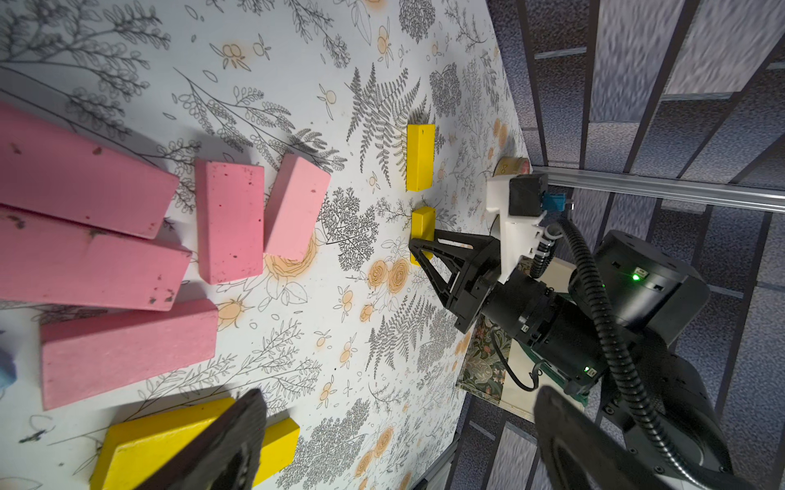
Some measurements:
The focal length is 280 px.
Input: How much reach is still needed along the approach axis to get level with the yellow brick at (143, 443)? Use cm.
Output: 1.8 centimetres
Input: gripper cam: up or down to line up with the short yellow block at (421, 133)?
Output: up
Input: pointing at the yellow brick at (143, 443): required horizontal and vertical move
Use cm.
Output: 12.6 centimetres to the left, 5.7 centimetres down
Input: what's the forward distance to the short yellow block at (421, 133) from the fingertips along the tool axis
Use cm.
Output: 21.8 centimetres
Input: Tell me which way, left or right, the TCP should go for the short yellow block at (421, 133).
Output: right
